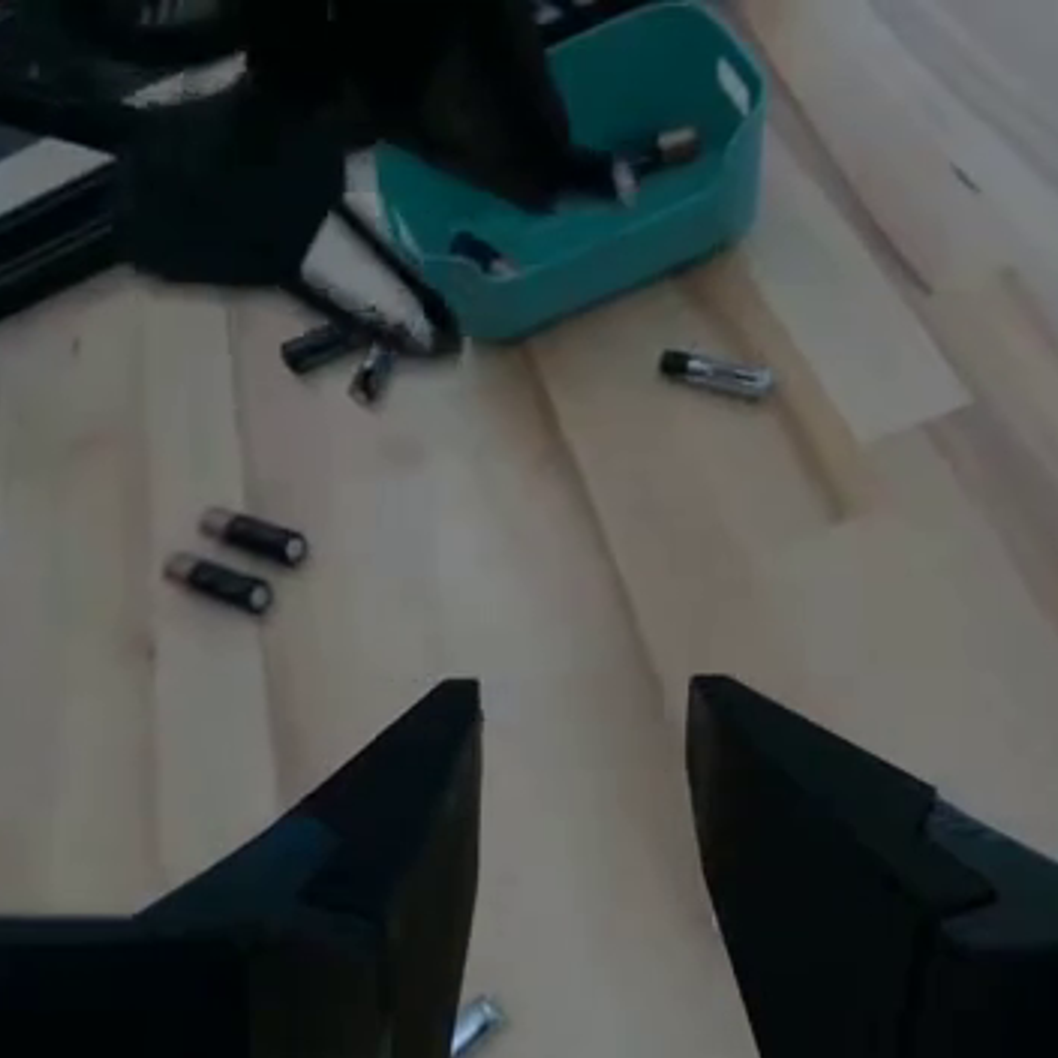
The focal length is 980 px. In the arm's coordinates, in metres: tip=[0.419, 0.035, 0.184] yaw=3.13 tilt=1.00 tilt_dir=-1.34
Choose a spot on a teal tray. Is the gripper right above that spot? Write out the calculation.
Teal tray: at (647, 241)
Spot straight below the gripper: (772, 1003)
Offset right in the image ≈ -0.001 m
Offset up in the image ≈ 0.271 m
Image right, in the arm's axes = (cos(yaw), sin(yaw)) = (cos(3.13), sin(3.13)) = (-1.000, 0.012)
Image up, in the arm's axes = (-sin(yaw), cos(yaw)) = (-0.012, -1.000)
Move = offset right × image right + offset up × image up = -0.001 × (-1.000, 0.012) + 0.271 × (-0.012, -1.000) = (-0.002, -0.271) m
Target = tip + move = (0.419, 0.035) + (-0.002, -0.271) = (0.417, -0.236) m
Length of the move = √((-0.002)² + (-0.271)²) = 0.271 m
Lined up (within 0.02 m)? 0.271 ≥ 0.02, so no
